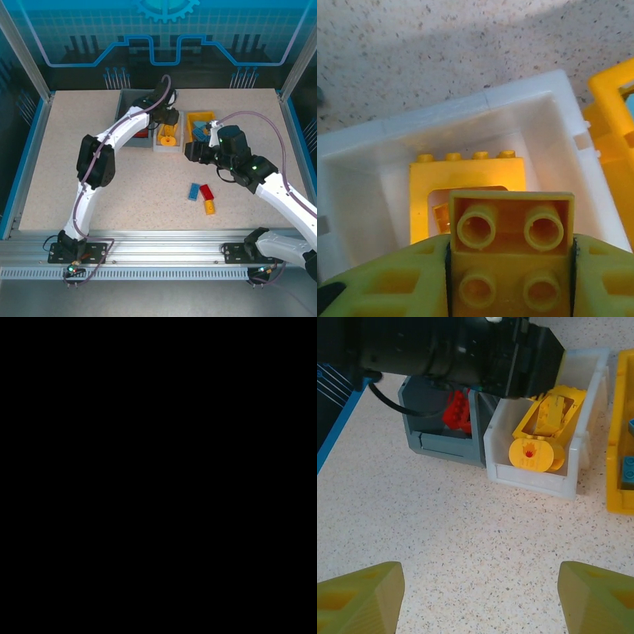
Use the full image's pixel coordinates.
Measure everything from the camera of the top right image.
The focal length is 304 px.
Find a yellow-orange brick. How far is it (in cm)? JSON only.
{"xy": [512, 223], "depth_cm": 7.7}
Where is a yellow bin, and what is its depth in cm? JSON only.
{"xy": [631, 149], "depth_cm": 13.7}
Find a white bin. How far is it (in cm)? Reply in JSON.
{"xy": [441, 121], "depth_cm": 13.0}
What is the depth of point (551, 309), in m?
0.07
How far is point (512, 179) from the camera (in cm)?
17.0
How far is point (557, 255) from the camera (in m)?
0.07
